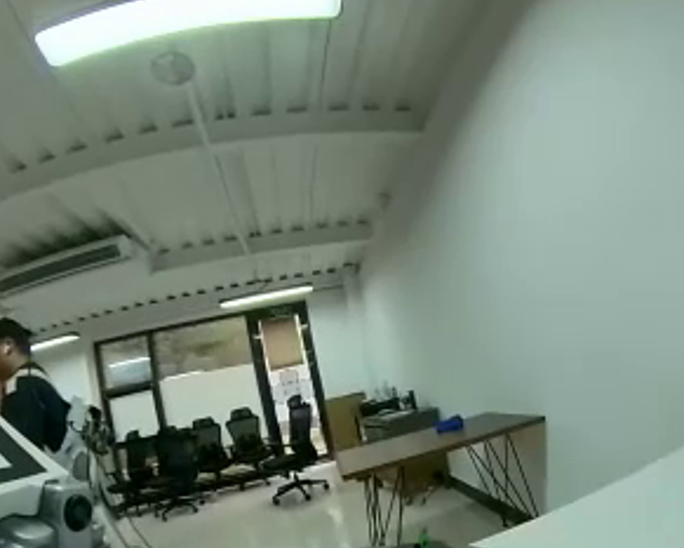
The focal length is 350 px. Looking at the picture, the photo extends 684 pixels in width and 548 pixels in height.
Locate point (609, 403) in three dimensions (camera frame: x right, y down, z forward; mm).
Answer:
(944, 420, 969)

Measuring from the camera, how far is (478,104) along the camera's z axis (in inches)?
67.80

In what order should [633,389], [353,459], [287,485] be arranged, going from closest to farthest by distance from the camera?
[633,389] → [353,459] → [287,485]

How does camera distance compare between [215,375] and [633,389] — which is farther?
[215,375]

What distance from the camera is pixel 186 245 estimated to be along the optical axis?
3.863 meters

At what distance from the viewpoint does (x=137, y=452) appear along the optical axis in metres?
4.028

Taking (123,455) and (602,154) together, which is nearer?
(602,154)

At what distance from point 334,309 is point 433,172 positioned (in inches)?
107.19

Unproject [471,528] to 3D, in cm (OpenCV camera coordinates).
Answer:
(74.0, 152.7, 168.7)

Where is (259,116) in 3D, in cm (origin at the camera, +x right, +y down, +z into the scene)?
(-53.7, -100.6, 233.9)

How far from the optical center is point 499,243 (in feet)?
5.433

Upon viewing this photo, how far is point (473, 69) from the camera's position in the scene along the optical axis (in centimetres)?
172.4

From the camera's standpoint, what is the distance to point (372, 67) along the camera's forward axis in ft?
6.870

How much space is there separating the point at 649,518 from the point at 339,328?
4.380 meters

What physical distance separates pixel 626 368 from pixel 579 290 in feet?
1.127

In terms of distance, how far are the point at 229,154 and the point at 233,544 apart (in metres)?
2.918

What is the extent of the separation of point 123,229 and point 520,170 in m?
3.284

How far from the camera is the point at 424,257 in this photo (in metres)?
2.601

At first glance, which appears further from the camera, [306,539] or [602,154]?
[306,539]

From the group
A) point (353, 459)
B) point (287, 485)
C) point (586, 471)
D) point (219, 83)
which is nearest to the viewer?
point (586, 471)

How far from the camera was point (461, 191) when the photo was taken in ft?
6.499

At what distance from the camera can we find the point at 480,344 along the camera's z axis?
1.894m

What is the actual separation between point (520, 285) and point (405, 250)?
1.530 meters
